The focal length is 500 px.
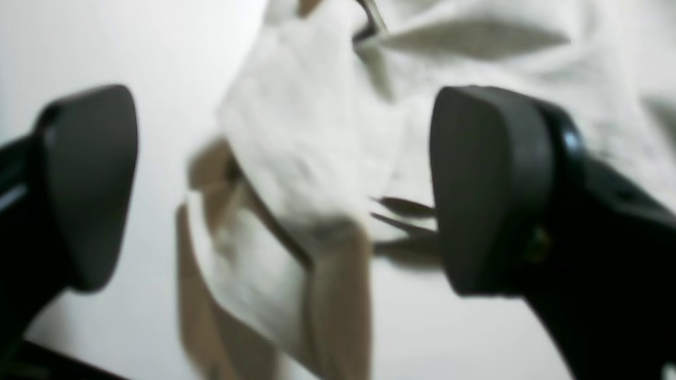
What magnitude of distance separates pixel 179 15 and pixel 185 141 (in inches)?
2.27

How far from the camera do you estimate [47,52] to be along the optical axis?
19.6cm

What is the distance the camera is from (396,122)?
0.743 ft

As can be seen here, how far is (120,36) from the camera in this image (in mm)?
204

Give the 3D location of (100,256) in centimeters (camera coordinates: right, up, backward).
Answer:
(-4.3, -1.2, -8.8)

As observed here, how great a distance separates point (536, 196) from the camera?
0.247 ft

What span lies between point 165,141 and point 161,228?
0.036 m

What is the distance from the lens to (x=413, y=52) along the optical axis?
224mm

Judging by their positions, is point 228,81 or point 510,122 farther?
point 228,81

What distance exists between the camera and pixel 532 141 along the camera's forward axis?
75 millimetres

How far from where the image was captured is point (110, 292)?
196mm

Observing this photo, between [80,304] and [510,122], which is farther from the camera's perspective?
[80,304]

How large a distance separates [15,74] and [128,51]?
0.154ft

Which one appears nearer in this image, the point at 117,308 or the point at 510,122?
the point at 510,122

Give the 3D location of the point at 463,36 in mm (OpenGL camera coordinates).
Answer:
(56, 69, -225)

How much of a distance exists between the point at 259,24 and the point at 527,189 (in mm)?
174

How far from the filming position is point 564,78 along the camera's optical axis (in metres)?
0.234

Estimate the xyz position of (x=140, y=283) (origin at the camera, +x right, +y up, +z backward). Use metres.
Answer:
(-0.081, -0.038, -0.199)

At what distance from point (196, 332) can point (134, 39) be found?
0.128 metres

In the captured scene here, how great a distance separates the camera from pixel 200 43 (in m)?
0.211

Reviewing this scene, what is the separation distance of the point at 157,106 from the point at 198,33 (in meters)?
0.038
